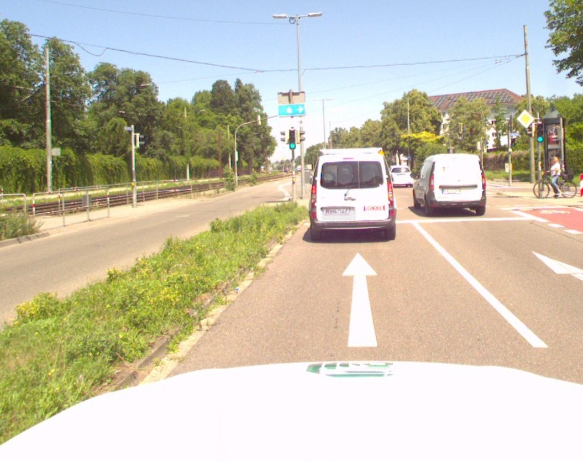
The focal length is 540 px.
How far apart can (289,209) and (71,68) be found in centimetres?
3212

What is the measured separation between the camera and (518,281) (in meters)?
6.81

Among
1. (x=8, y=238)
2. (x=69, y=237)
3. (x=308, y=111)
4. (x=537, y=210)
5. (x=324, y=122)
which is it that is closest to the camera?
(x=8, y=238)

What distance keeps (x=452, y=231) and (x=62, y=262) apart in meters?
7.81

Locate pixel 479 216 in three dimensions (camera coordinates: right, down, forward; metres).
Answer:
(5.29, -0.39, 14.52)

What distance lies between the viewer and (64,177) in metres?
43.1

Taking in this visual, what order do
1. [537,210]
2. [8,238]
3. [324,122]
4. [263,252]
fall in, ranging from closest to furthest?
[263,252] < [8,238] < [537,210] < [324,122]

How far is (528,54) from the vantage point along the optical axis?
3417 centimetres

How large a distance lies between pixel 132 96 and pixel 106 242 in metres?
58.4

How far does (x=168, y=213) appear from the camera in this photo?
21086 mm

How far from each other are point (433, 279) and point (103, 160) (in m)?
47.1

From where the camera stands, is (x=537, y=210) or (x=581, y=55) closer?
(x=537, y=210)

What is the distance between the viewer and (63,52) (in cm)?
4085

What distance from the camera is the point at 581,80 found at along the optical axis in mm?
39344

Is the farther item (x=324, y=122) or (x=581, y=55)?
(x=324, y=122)

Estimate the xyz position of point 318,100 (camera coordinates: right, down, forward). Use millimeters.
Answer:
(3058, -13780, 55922)

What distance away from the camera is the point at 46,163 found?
40.4m

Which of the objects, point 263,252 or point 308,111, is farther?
point 308,111

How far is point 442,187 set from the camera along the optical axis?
14464 mm

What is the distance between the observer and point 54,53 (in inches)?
1618

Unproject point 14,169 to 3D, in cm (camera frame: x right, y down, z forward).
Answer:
(-1788, -411, 3683)

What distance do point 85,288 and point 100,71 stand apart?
206 feet

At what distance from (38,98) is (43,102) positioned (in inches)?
66.1
